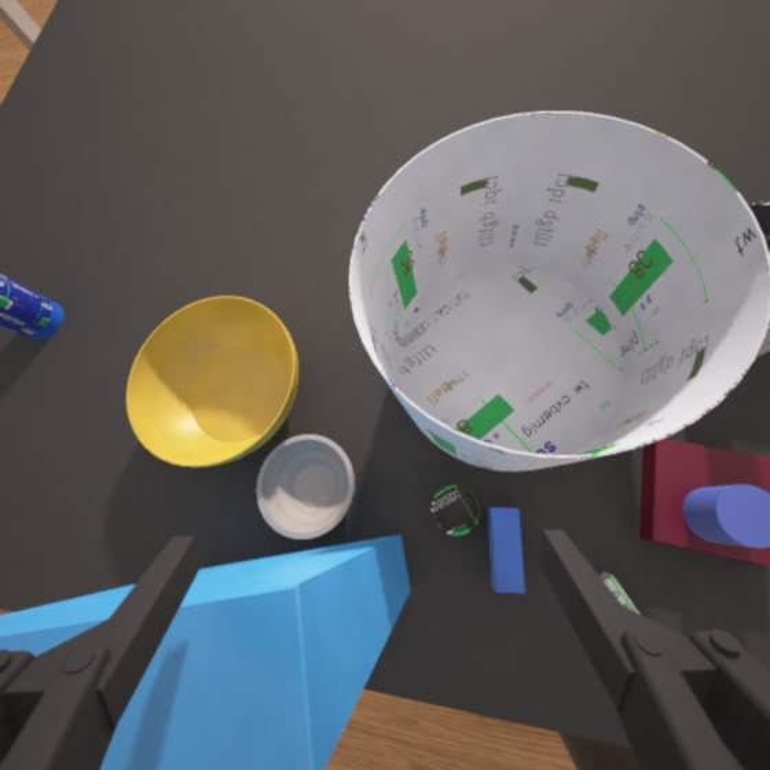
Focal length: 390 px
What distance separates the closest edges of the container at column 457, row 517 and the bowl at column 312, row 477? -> 6.7 centimeters.
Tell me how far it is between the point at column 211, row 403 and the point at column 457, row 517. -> 27.2 centimeters.
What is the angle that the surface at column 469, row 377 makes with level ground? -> 0°.
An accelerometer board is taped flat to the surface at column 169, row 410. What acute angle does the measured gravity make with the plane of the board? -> 38°.
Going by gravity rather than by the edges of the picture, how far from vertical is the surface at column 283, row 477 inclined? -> 46°.
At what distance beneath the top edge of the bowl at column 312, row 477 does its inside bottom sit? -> 2.7 centimeters.
